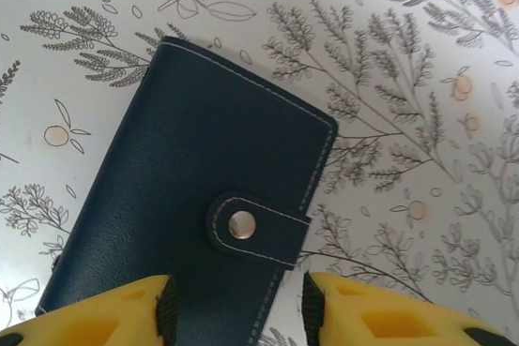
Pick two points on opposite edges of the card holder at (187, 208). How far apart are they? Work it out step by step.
Physical size ≈ 7.6 cm
Edge pixels: (99, 172), (295, 261)
Apparent size = √((295 - 99)² + (261 - 172)²) = 215 px
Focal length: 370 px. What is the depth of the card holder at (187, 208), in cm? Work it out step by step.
Distance from the camera = focal length · physical size / apparent size = 370 · 7.6 / 215 = 13.1 cm
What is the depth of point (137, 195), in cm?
12.0
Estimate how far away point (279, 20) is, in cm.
16.2
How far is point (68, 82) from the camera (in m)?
0.139
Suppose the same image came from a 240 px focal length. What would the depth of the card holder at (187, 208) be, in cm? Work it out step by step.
Distance from the camera = focal length · physical size / apparent size = 240 · 7.6 / 215 = 8.5 cm
